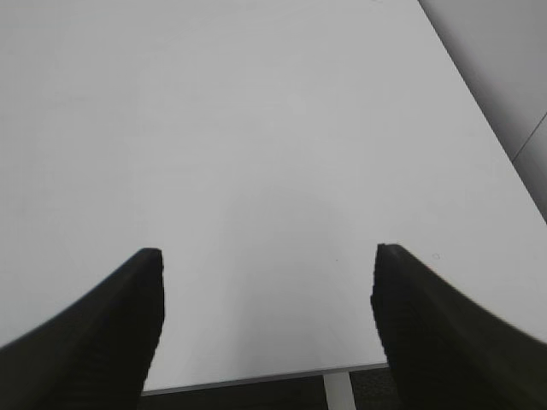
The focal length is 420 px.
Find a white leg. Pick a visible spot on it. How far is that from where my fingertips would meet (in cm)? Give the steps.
Where the fingertips would meet: at (271, 277), depth ≈ 12.1 cm
White leg: at (338, 389), depth ≈ 34.0 cm
Ahead = object depth - fingertip depth = 34.0 - 12.1 = 21.9 cm
Right of the fingertips ≈ 5.2 cm
Down from the fingertips ≈ 13.5 cm
Distance = √(ahead² + right² + down²) = √(21.9² + 5.2² + 13.5²) = 26.2 cm
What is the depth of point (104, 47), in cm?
54.4
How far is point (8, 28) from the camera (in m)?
0.559
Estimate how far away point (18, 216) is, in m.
0.393
